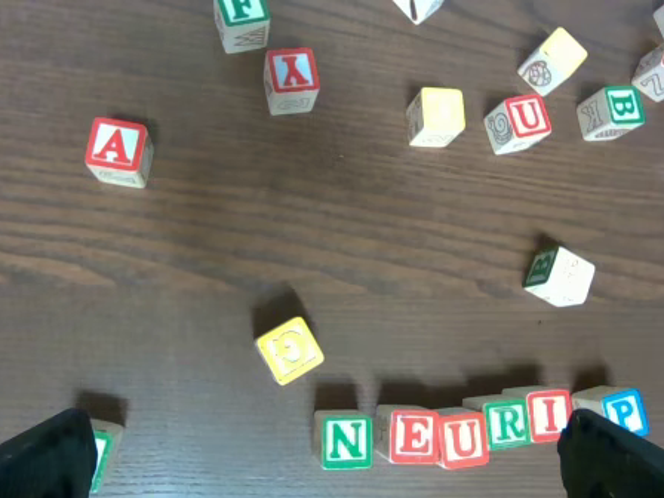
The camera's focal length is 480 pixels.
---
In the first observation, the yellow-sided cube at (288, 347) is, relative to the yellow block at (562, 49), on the left.
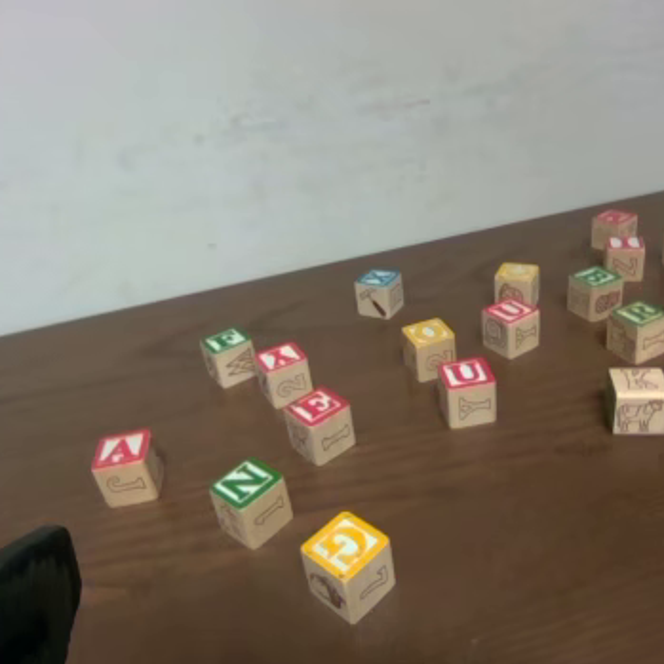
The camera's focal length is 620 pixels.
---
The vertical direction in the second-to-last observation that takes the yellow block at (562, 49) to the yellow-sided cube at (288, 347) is down.
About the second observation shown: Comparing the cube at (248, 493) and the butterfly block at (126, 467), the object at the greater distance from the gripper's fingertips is the butterfly block.
